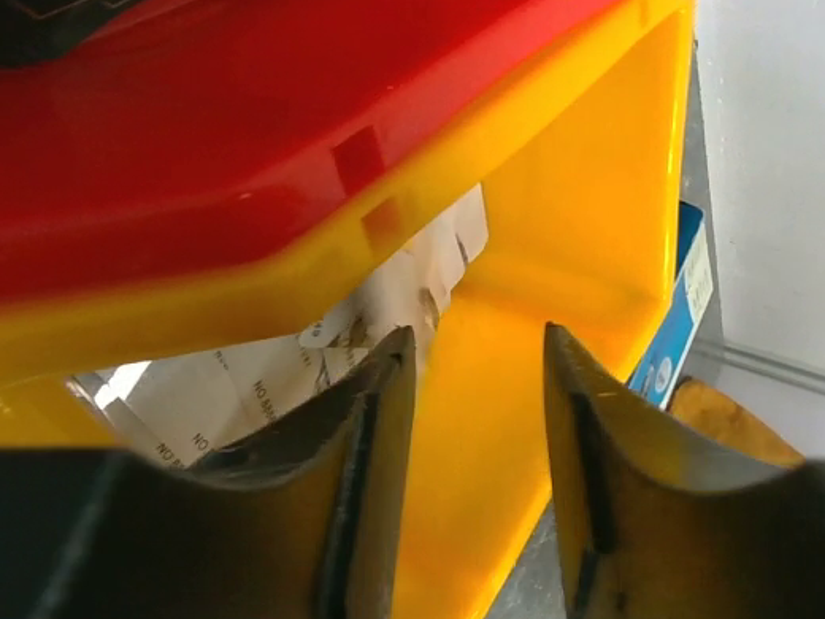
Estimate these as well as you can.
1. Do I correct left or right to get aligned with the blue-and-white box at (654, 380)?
The answer is right.
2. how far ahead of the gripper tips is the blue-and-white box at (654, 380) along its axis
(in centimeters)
14.0 centimeters or so.
